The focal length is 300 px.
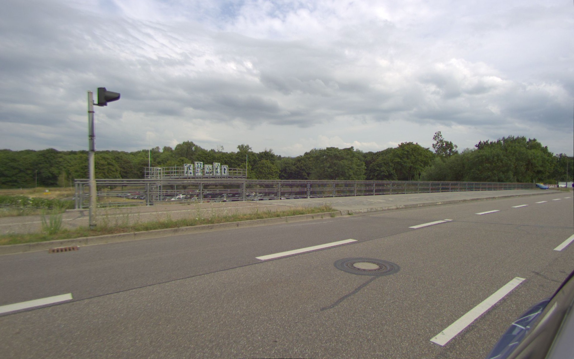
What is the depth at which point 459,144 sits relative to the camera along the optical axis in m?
69.3

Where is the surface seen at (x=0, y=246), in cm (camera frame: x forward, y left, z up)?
(596, 567, -136)

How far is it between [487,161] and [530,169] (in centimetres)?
652

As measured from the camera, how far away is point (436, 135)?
7367 centimetres

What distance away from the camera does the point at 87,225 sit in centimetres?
761

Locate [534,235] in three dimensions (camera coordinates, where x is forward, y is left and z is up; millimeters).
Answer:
(7964, -6753, -1543)

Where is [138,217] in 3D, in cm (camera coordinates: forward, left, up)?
(928, 453, -124)

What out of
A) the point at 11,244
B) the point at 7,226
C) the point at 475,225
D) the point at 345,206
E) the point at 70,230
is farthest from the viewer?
the point at 345,206

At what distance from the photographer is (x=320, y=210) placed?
39.1ft

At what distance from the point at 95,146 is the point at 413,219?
10580mm

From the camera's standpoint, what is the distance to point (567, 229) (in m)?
8.85

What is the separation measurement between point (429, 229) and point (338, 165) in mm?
71783

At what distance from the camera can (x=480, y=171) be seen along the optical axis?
50328mm

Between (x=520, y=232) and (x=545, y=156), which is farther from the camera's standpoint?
(x=545, y=156)

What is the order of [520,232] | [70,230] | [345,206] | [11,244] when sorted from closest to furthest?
[11,244]
[70,230]
[520,232]
[345,206]

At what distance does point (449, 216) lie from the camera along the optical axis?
12009mm

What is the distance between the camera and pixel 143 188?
11830mm

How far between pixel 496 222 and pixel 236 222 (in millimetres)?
8875

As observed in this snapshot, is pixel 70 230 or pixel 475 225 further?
pixel 475 225

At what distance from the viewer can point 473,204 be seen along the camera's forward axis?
17.6 metres

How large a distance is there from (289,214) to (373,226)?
3.05 meters

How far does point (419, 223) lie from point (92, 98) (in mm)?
10305

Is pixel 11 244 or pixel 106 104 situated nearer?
pixel 11 244
